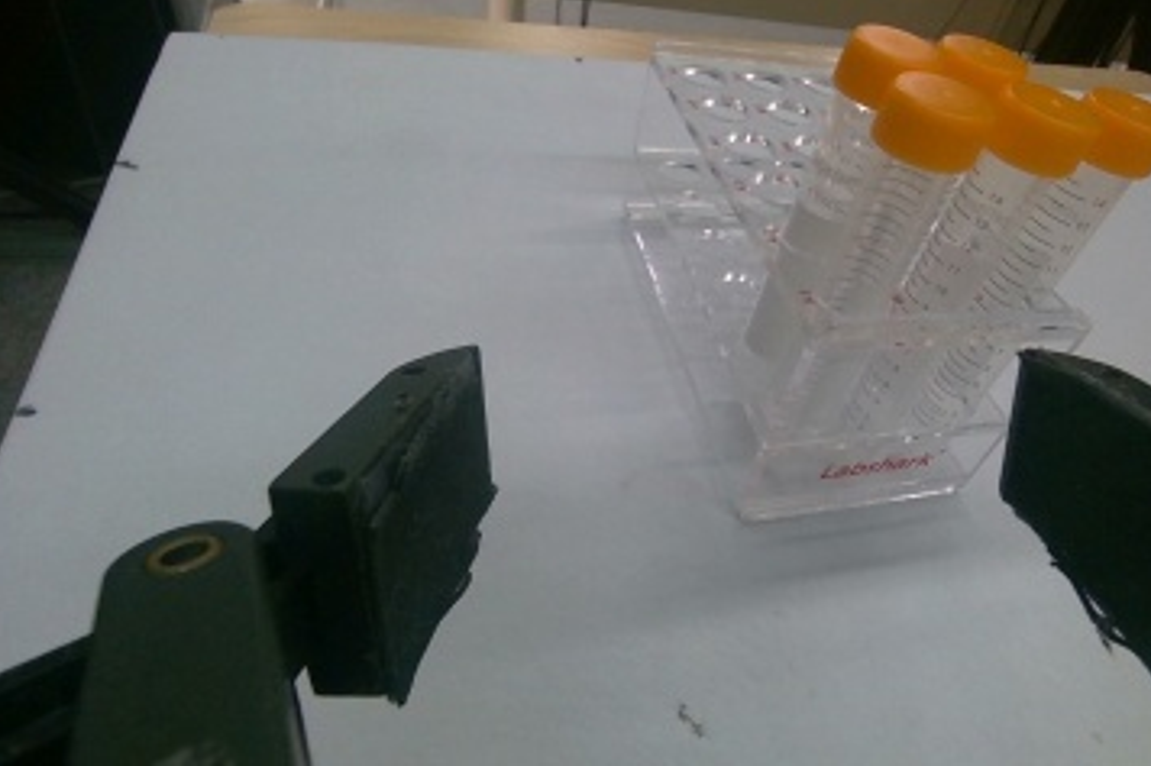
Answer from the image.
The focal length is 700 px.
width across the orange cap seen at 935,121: 2.0 centimetres
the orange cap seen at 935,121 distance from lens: 12.7 centimetres
